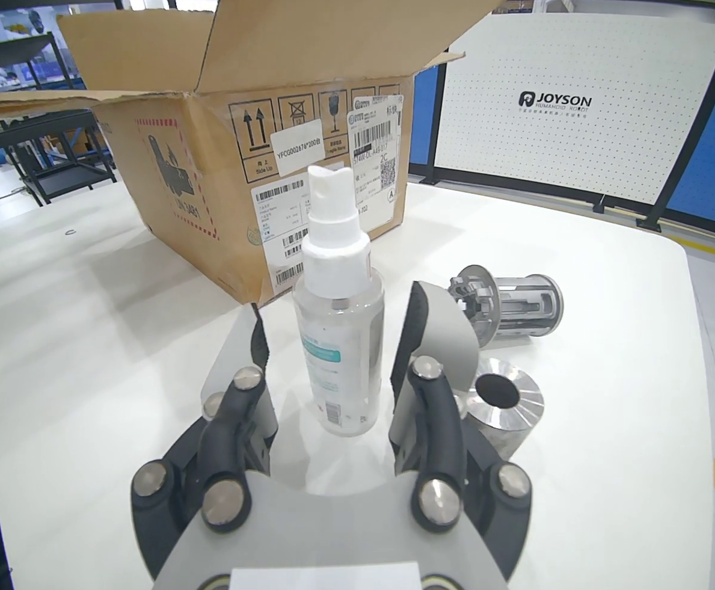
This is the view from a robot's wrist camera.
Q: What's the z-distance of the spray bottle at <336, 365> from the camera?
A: The depth is 13.4 cm.
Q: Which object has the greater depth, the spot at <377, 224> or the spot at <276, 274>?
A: My answer is the spot at <377, 224>.
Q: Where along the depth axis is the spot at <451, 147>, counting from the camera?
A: 224.3 cm.
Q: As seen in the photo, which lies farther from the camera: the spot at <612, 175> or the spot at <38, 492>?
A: That's the spot at <612, 175>.
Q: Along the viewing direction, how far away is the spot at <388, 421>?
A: Depth: 17.8 cm.
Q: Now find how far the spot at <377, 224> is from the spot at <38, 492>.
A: Somewhere around 34.4 cm.
